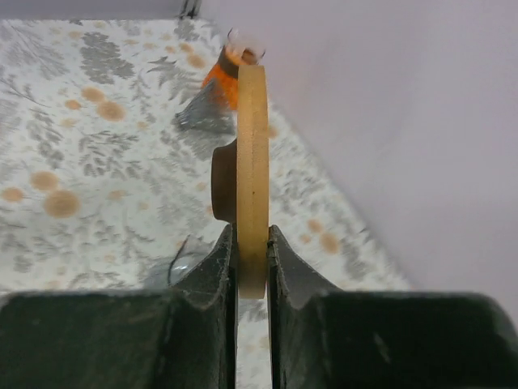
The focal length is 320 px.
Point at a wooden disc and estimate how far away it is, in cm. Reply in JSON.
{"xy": [252, 180], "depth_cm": 11.8}
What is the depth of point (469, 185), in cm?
50.2
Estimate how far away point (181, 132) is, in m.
0.562
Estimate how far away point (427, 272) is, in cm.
60.3
